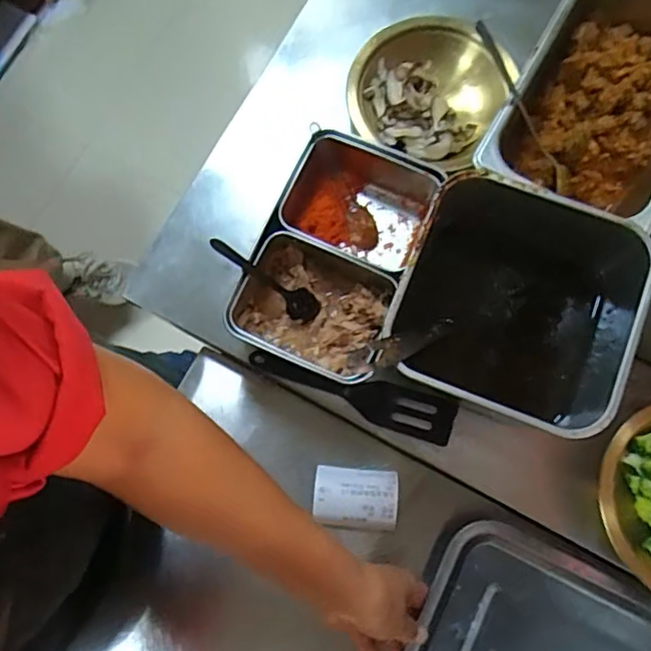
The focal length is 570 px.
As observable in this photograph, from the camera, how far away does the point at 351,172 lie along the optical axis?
0.574 m

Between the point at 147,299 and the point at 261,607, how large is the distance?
1.052 ft

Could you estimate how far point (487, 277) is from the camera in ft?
1.854

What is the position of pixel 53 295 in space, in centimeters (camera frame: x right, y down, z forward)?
(-13.9, -1.5, 29.6)

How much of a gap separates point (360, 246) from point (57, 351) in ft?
1.155

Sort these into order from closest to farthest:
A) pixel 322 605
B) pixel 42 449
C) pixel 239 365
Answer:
pixel 42 449, pixel 322 605, pixel 239 365

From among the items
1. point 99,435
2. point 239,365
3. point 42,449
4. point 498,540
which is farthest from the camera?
point 239,365

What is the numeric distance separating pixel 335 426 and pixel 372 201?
0.760 feet

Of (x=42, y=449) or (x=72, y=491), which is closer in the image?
(x=42, y=449)

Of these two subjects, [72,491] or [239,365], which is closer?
[72,491]

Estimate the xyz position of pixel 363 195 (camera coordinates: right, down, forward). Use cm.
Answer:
(3.9, -13.3, 58.6)

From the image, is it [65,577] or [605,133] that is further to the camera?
[605,133]

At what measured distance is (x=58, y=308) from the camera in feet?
0.968

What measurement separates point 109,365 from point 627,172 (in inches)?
19.82

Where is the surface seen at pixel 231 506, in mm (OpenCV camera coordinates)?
(-62, 120, 379)

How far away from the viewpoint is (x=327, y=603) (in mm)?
422

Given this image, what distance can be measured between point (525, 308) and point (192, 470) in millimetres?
378

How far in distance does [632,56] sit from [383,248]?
0.306 meters

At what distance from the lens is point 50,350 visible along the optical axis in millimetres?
282

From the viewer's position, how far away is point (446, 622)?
1.675ft

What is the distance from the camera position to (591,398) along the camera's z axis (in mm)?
475

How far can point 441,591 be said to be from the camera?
0.503 meters

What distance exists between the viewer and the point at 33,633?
0.411 metres
